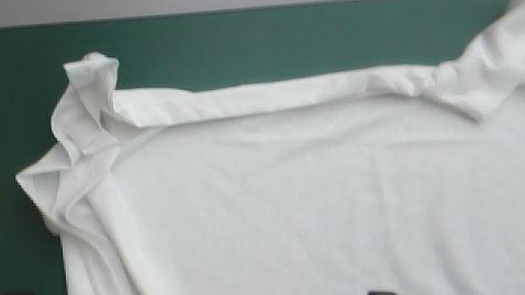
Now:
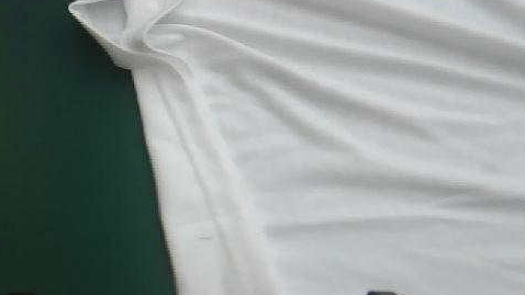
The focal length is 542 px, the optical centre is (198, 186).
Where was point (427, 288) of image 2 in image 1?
out of view
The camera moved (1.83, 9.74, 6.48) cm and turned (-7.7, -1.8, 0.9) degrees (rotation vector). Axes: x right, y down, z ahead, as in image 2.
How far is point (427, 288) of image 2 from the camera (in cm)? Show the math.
In image 1: out of view, so can't triangulate
Depth ≈ 34.1 cm
